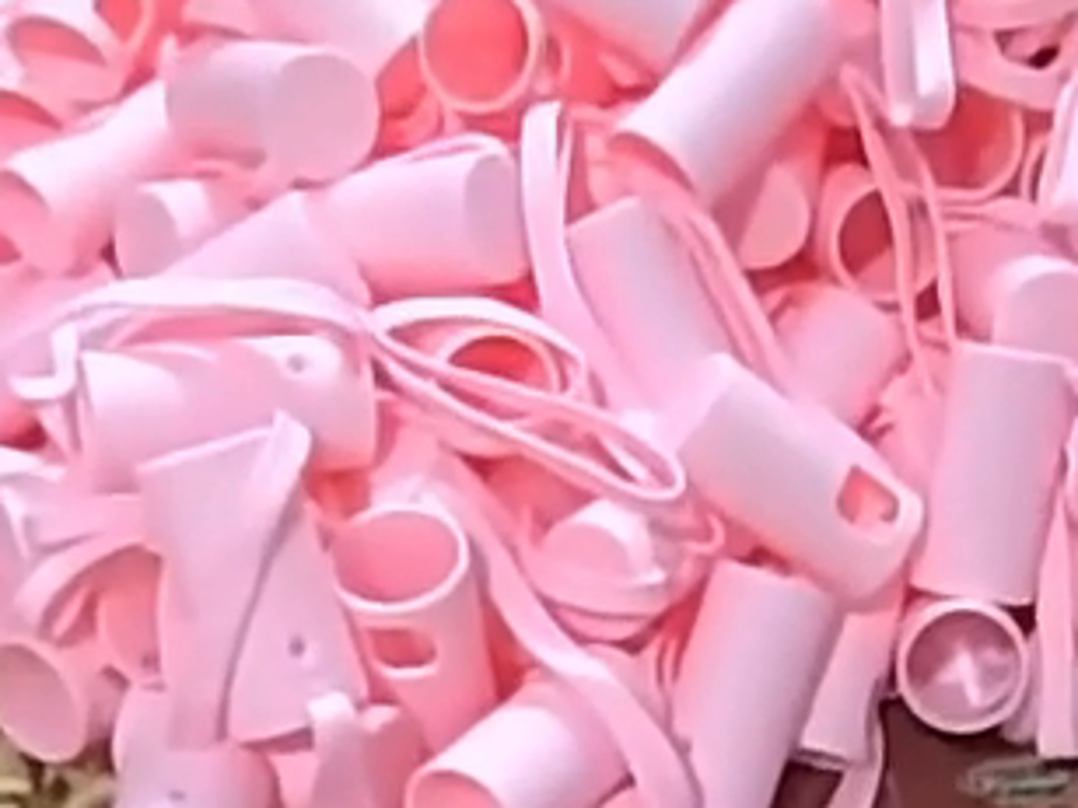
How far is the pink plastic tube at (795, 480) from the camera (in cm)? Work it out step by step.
Edges: (675, 402), (909, 559)
Real size ≈ 6.7 cm
Size in pixels = √((909 − 675)² + (559 − 402)²) = 282 px
Focal length ≈ 2010 px
Depth = focal length × real size ÷ size in pixels = 2010 × 6.7 ÷ 282 = 47.8 cm
